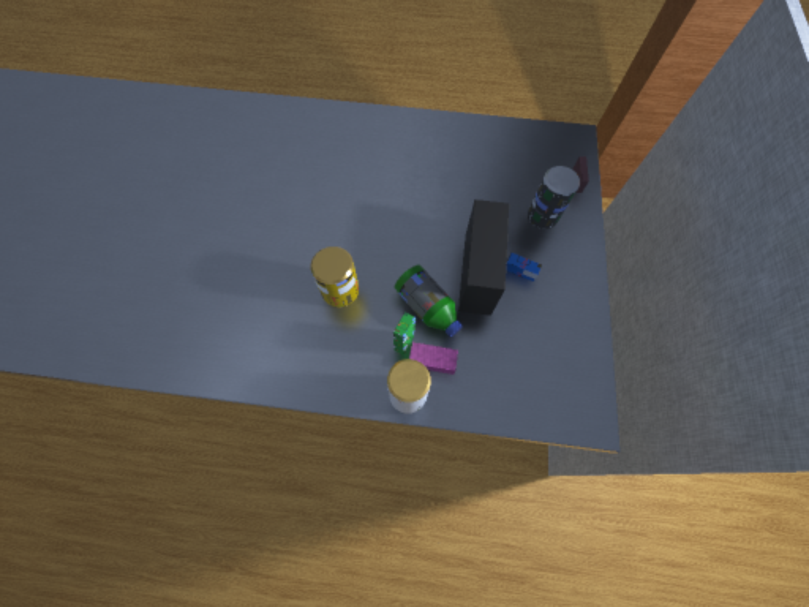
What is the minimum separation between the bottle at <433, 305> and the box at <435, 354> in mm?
around 21 millimetres
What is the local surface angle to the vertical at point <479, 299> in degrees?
around 0°
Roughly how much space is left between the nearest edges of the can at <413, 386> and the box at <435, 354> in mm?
around 17 millimetres
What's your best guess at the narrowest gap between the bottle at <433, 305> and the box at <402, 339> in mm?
around 26 millimetres
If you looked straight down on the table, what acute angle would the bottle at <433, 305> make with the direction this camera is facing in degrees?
around 39°
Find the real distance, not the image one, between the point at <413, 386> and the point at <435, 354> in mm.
around 127 millimetres
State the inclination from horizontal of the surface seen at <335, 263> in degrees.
around 0°
